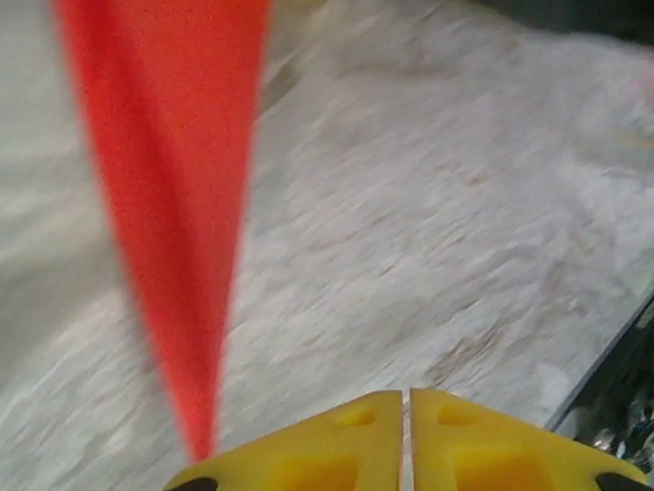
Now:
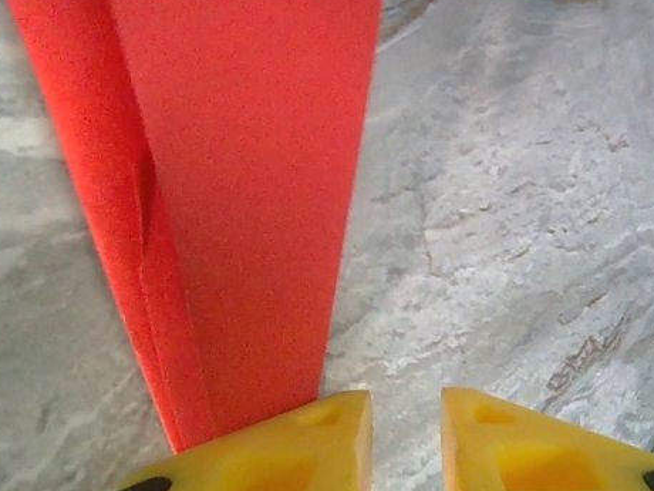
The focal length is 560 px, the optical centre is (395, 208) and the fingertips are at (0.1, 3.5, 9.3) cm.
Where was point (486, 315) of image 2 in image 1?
[356, 319]
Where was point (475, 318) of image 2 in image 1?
[345, 322]
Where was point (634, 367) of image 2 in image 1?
[517, 362]
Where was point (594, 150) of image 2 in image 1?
[453, 185]
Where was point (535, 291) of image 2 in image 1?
[403, 299]
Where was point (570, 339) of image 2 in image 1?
[444, 338]
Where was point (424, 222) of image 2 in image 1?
[293, 249]
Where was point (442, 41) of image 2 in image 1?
[302, 115]
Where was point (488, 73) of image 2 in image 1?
[344, 134]
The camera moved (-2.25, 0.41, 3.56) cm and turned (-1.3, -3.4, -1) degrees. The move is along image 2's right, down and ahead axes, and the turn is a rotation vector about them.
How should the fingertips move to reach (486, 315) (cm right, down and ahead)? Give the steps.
In image 1: (356, 319)
Lens distortion: small
Without the rotation = (356, 319) rotated by (1.3, 3.4, 1) degrees = (388, 305)
Disparity in x = 388 - 486 = -98 px
Pixels from centre = 388 - 395 = -7 px
Depth = (focal length * move right - pixels from centre * move ahead) / disparity = (560 * (-2.25) - (-7) * 3.56) / (-98) = (-1260 - (-24.92)) / (-98) = -1235.08 / (-98) = 12.6 cm
Right of the camera = (x - centre x) * depth / focal length = (486 - 395) * 12.6 / 560 = 2.0 cm
Down from the camera = (y - centre y) * depth / focal length = (315 - 208) * 12.6 / 560 = 2.4 cm
From the fingertips = (right, down, depth) - fingertips = (2.0, 2.4, 12.6) - (0.1, 3.5, 9.3) = (1.9, -1.1, 3.3) cm
Would closing now pinch that exact spot? no
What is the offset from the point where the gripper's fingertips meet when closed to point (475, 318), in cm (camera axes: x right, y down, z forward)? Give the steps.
In image 1: (345, 322)
Lens distortion: small
Without the rotation = (345, 322) rotated by (1.3, 3.4, 1) degrees = (377, 308)
Disparity in x = 377 - 475 = -98 px
Pixels from centre = 377 - 395 = -18 px
Depth = (focal length * move right - pixels from centre * move ahead) / disparity = (560 * (-2.25) - (-18) * 3.56) / (-98) = (-1260 - (-64.08)) / (-98) = -1195.92 / (-98) = 12.2 cm
Right of the camera = (x - centre x) * depth / focal length = (475 - 395) * 12.2 / 560 = 1.7 cm
Down from the camera = (y - centre y) * depth / focal length = (318 - 208) * 12.2 / 560 = 2.4 cm
From the fingertips = (right, down, depth) - fingertips = (1.7, 2.4, 12.2) - (0.1, 3.5, 9.3) = (1.6, -1.1, 2.9) cm
Would closing now pinch that exact spot? no
